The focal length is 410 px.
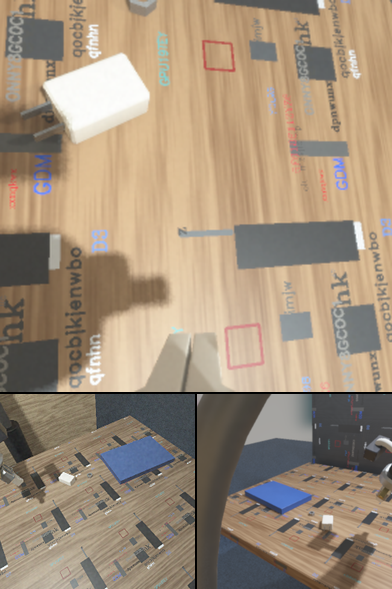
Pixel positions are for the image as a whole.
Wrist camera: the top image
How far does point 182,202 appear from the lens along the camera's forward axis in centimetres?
22.3

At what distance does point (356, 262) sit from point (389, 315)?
0.036m

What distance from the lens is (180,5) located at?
0.255m

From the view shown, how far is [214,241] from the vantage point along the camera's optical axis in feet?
0.725

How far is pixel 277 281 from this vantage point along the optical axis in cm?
22.2

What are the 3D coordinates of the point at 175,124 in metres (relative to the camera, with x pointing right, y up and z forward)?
(-0.011, 0.041, 0.234)

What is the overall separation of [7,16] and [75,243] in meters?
0.130

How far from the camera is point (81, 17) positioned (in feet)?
0.787

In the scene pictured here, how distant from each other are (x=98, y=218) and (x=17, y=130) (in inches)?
2.38

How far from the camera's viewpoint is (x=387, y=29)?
284mm

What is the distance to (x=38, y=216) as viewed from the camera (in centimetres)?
20.8

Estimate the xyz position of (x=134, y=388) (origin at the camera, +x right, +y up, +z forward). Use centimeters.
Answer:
(-2.8, -9.0, 19.6)

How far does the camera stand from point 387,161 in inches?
10.05
